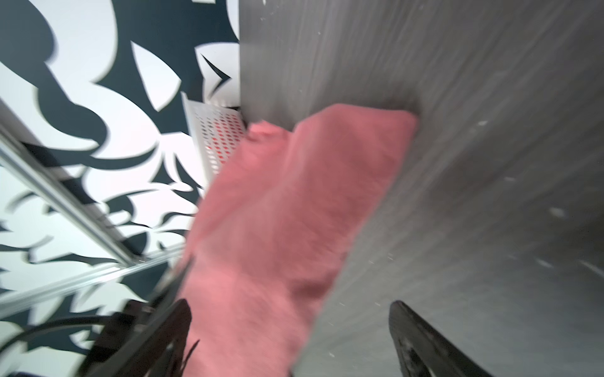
Q1. I'm trying to figure out how much farther back the spot at pixel 152,228 is than the spot at pixel 486,267. Any idea? No need to be exact. Tell me briefly.
A1. Estimated 0.58 m.

Q2. Is the spot at pixel 441,46 less than 0.04 m away from where the picture was taken?
A2. No

Q3. Tell me the distance from the viewpoint to the spot at pixel 518,320. No need to be exact. Tell me briefly.
A3. 0.10 m, roughly.

Q4. how far is the spot at pixel 152,228 from the spot at pixel 511,300 in real life
No need to be exact. Tell me briefly.
A4. Best guess: 0.81 m.

